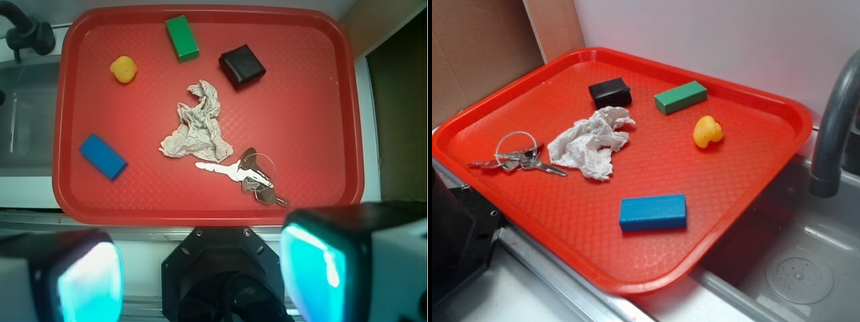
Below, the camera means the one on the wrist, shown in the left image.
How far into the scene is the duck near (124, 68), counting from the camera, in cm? 27.7
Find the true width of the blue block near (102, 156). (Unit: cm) 3.0
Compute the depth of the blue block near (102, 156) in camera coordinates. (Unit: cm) 27.6
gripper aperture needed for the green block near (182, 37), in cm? 3.1
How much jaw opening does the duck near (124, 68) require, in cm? 3.1
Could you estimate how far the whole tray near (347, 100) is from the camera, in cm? 29.2
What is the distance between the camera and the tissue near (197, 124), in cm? 26.8
